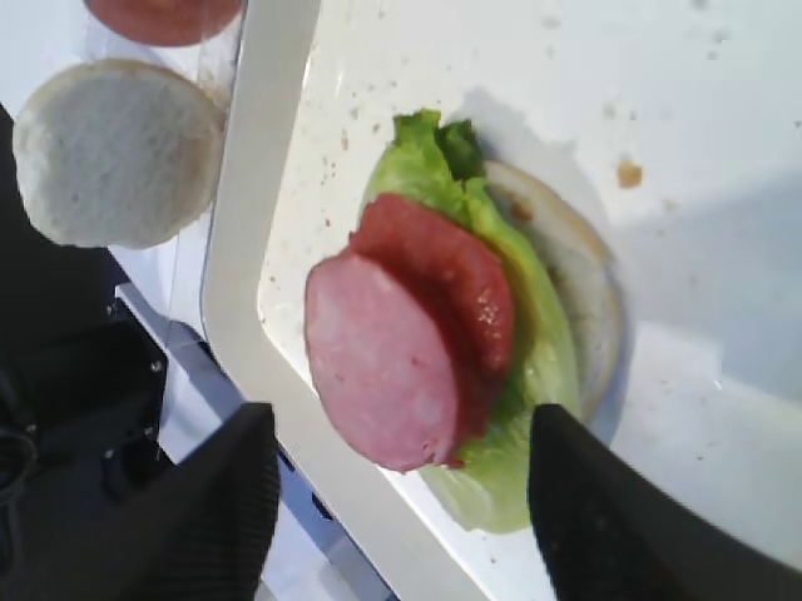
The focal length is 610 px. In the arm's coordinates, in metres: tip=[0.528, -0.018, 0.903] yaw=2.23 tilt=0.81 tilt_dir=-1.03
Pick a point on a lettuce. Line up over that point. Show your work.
Lettuce: at (432, 163)
Where the gripper would land: (559, 368)
Gap right in the image ≈ -0.038 m
Gap up in the image ≈ 0.049 m
Image right, in the arm's axes = (cos(yaw), sin(yaw)) = (cos(2.23), sin(2.23)) = (-0.612, 0.790)
Image up, in the arm's axes = (-sin(yaw), cos(yaw)) = (-0.790, -0.612)
Move = gap right × image right + gap up × image up = -0.038 × (-0.612, 0.790) + 0.049 × (-0.790, -0.612) = (-0.015, -0.060) m
Target = tip + move = (0.528, -0.018) + (-0.015, -0.060) = (0.513, -0.078) m
Length of the move = √((-0.015)² + (-0.060)²) = 0.062 m
Lined up before moving (within 0.02 m)? 0.062 ≥ 0.02, so no
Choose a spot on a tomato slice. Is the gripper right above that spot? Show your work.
Tomato slice: at (145, 21)
Where the gripper would land: (559, 368)
Gap right in the image ≈ -0.170 m
Gap up in the image ≈ 0.090 m
Image right, in the arm's axes = (cos(yaw), sin(yaw)) = (cos(2.23), sin(2.23)) = (-0.612, 0.790)
Image up, in the arm's axes = (-sin(yaw), cos(yaw)) = (-0.790, -0.612)
Move = gap right × image right + gap up × image up = -0.170 × (-0.612, 0.790) + 0.090 × (-0.790, -0.612) = (0.033, -0.189) m
Target = tip + move = (0.528, -0.018) + (0.033, -0.189) = (0.561, -0.207) m
Length of the move = √(0.033² + (-0.189)²) = 0.192 m
Lined up (within 0.02 m)? 0.192 ≥ 0.02, so no
